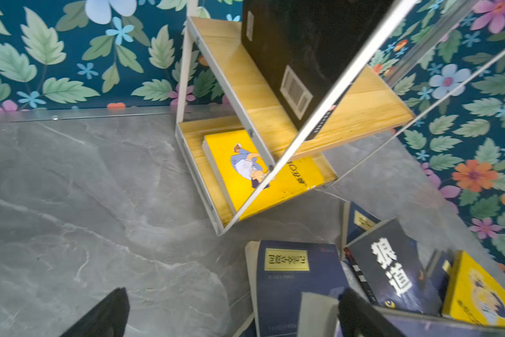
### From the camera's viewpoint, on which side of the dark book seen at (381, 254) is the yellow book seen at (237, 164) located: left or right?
left

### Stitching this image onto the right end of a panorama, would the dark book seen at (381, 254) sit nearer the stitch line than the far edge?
no

